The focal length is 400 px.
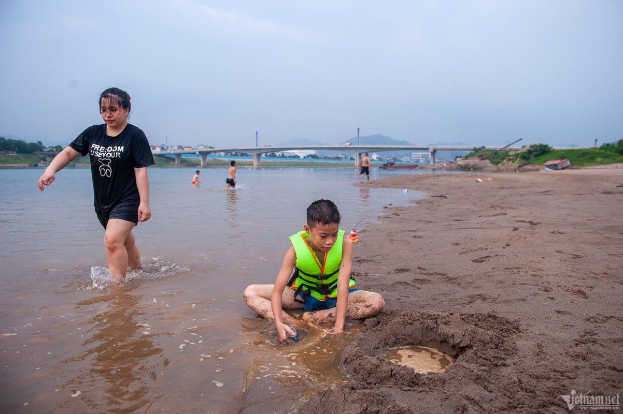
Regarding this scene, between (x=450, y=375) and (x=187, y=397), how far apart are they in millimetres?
1499

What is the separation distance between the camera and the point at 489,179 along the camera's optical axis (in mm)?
21438

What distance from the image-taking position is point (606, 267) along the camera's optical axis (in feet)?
13.3

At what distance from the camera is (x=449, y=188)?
18281 mm

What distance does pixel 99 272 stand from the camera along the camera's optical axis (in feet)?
15.3

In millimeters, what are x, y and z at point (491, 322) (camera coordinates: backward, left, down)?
(-3041, -1359, 874)

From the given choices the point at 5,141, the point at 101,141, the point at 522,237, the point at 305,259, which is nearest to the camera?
the point at 305,259

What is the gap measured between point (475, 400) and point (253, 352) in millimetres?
1460

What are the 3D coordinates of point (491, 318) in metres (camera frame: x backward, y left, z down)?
(-3.13, -1.40, 0.86)

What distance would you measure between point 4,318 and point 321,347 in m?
2.69

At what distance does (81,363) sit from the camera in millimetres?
2607

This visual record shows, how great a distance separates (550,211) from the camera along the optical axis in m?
8.27

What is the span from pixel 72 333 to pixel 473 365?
2.89 m

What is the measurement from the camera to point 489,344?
2.68m

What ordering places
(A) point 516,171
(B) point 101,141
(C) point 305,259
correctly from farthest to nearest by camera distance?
(A) point 516,171 > (B) point 101,141 > (C) point 305,259

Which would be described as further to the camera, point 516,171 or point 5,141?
point 5,141

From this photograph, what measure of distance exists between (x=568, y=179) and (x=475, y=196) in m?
6.66

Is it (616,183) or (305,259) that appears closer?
(305,259)

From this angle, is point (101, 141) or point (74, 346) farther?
point (101, 141)

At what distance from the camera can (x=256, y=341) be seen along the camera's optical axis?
304 centimetres

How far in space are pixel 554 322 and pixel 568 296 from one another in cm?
61

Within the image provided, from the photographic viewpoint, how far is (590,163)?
106 ft

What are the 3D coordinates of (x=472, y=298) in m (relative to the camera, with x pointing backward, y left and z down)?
(-3.67, -1.46, 0.83)
